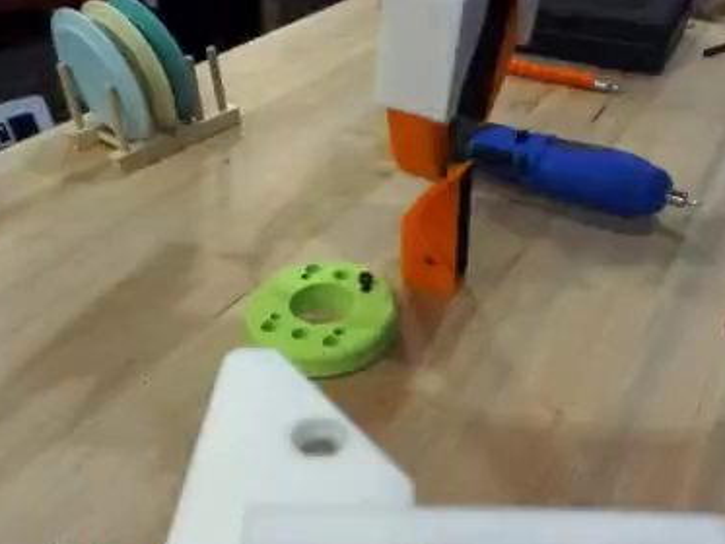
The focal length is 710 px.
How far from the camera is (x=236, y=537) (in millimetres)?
116

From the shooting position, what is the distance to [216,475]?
126 millimetres

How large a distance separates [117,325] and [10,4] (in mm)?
1218

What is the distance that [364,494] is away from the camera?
12.0 centimetres

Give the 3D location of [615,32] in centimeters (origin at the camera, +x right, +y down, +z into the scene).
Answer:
(26.7, -25.4, 72.8)

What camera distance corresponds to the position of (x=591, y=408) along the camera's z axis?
37.4 cm

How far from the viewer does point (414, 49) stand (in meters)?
0.27

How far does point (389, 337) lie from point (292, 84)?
417mm

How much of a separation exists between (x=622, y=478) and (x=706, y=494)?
39mm

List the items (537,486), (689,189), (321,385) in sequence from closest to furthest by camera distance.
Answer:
1. (537,486)
2. (321,385)
3. (689,189)

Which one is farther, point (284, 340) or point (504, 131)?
point (504, 131)

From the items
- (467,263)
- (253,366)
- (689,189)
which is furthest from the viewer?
(689,189)

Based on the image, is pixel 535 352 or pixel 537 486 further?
pixel 535 352

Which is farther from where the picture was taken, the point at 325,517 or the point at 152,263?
the point at 152,263

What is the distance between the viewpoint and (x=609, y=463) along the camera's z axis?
1.134ft

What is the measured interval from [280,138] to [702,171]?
0.36 meters

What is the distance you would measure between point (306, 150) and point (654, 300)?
0.32 metres

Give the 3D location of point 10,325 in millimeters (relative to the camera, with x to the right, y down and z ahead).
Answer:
(-215, 33, 451)

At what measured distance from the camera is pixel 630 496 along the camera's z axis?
1.086ft

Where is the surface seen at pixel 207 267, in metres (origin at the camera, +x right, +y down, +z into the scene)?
(-0.105, -0.003, 0.490)

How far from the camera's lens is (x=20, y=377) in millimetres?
415

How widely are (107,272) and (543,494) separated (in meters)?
0.32

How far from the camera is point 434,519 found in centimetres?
10.3
